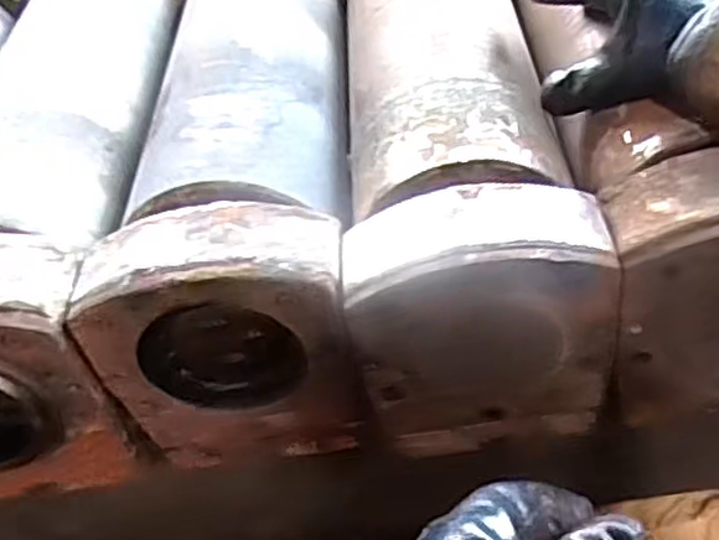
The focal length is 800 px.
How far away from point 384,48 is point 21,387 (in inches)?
14.18

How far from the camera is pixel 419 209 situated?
47.6cm

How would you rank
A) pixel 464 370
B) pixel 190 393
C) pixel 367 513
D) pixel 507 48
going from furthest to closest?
pixel 367 513 > pixel 507 48 > pixel 190 393 > pixel 464 370

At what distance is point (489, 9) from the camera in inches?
25.71

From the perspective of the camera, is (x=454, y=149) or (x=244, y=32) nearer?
(x=454, y=149)

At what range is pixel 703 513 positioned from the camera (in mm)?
765

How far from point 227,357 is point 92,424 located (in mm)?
100

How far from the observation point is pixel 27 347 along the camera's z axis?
0.49m

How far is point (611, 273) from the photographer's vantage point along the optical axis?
44.5 centimetres

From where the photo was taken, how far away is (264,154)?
0.54 meters

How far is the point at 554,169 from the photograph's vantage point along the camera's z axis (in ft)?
1.68

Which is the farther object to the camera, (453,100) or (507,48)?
(507,48)

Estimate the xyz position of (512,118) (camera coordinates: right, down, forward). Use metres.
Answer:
(0.101, -0.099, 0.528)

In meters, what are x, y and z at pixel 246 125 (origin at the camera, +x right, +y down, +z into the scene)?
(-0.076, -0.098, 0.563)

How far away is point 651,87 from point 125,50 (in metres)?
0.47

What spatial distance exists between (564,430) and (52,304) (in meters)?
0.34

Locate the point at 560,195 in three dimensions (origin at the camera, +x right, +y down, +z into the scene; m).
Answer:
(0.122, -0.045, 0.481)

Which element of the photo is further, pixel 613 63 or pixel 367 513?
pixel 367 513

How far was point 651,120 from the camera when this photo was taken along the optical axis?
0.51m

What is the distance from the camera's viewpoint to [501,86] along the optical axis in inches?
22.01

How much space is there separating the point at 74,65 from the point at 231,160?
28.9 centimetres

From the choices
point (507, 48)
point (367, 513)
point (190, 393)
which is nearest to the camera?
point (190, 393)

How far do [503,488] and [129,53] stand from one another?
546 mm
